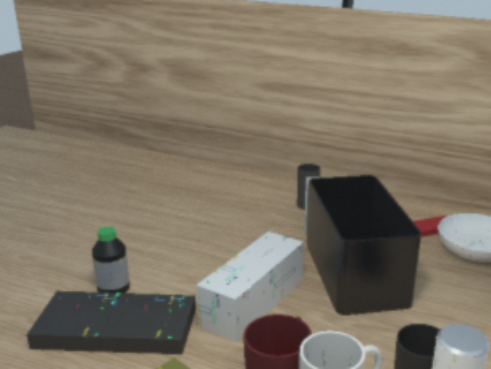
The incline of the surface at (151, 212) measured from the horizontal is 0 degrees.
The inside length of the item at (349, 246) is 25.5 cm.
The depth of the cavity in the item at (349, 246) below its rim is 13.9 cm.
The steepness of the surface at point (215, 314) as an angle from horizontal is 90 degrees.
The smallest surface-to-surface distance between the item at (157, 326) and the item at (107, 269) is 2.9 cm.
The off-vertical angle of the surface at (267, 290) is 0 degrees.
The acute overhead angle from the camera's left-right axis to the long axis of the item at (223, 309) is 55 degrees.
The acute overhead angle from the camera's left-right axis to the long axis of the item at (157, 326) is 6 degrees.
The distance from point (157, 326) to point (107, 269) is 16.4 cm.
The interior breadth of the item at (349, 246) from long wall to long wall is 13.3 cm.
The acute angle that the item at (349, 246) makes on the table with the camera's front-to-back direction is 7 degrees.
